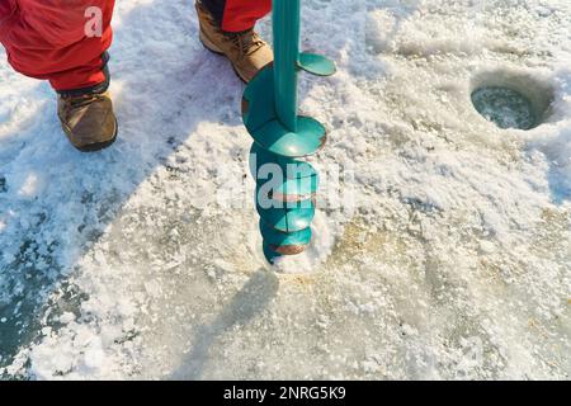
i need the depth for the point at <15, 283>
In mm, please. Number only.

1235

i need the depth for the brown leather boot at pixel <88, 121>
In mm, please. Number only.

1344

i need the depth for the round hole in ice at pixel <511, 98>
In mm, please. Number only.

1496

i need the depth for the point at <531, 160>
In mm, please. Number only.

1382

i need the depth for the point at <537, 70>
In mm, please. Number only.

1503

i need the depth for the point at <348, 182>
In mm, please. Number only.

1349

